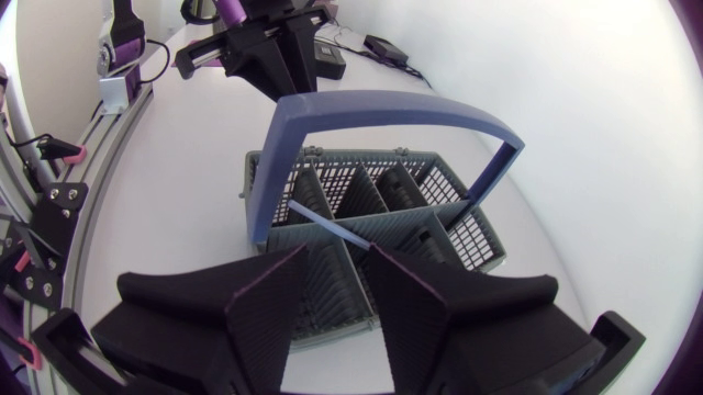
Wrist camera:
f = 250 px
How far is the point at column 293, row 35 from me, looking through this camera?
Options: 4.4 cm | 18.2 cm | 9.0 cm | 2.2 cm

18.2 cm

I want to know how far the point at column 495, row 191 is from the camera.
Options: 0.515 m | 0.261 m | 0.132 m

0.515 m

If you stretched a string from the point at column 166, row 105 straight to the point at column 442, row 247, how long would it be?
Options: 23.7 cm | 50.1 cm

50.1 cm

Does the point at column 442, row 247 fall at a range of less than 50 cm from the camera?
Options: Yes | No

Yes

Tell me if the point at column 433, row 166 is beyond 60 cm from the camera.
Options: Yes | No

No

